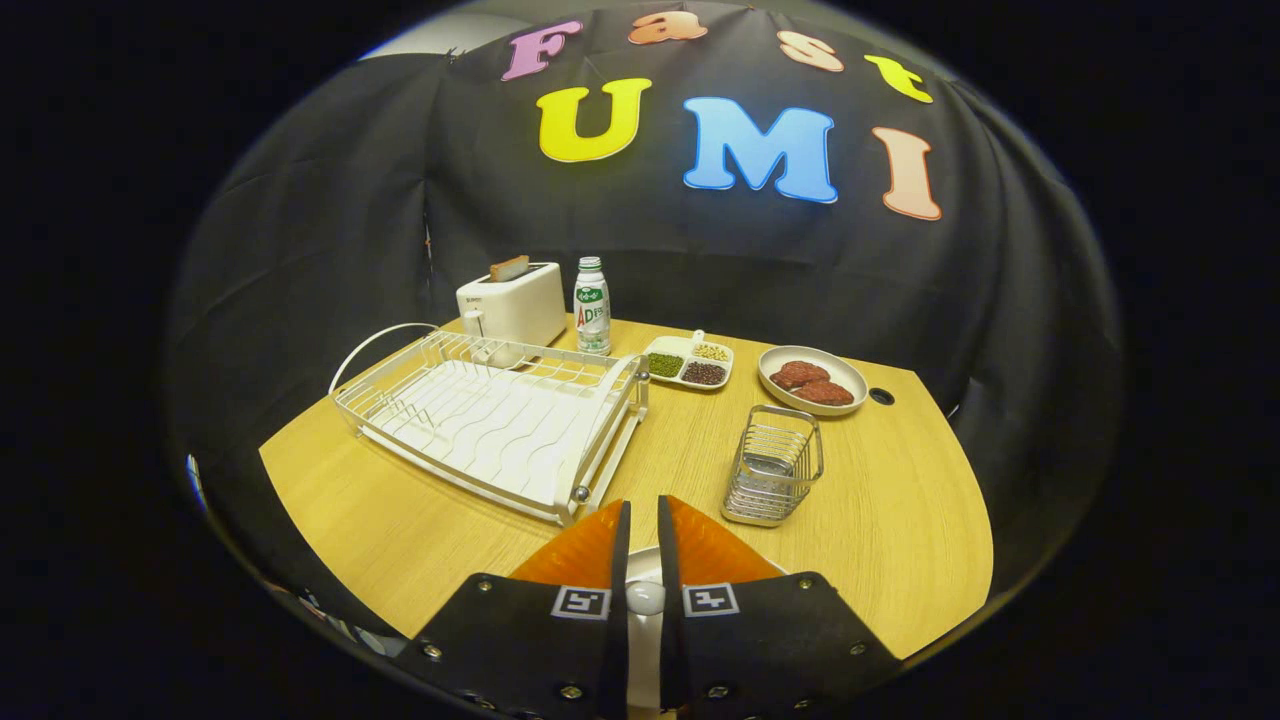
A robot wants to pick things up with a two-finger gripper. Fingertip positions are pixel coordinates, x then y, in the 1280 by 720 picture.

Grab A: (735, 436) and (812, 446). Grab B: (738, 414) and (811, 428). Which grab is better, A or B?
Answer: A

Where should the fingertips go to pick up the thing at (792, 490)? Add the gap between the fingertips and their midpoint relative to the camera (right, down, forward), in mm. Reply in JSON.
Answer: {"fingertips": [[734, 436], [814, 448]], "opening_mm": 87, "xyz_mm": [129, 82, 310]}

